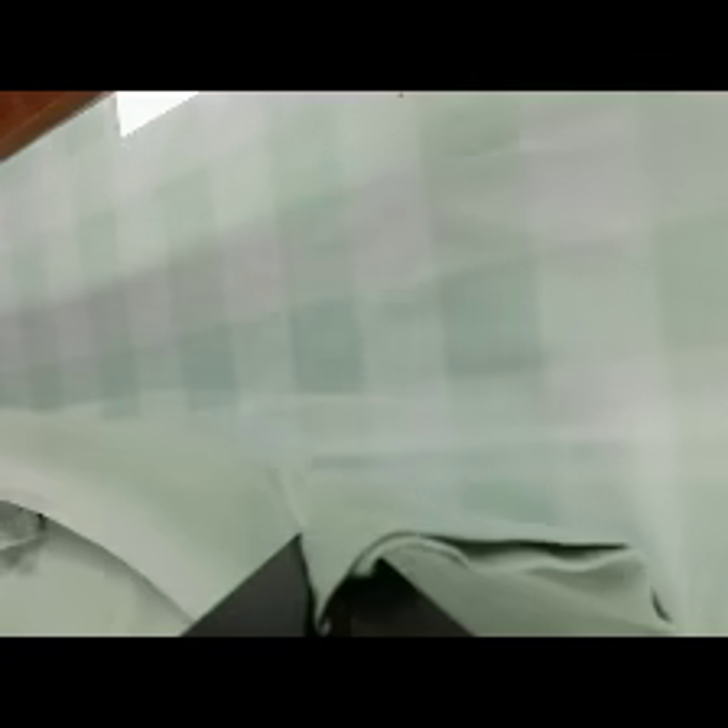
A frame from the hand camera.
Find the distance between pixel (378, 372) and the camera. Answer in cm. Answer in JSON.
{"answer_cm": 30.7}

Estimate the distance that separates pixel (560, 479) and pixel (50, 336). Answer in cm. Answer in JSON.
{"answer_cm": 33.3}

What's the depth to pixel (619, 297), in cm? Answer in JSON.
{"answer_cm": 24.0}

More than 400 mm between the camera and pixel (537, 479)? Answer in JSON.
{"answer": false}

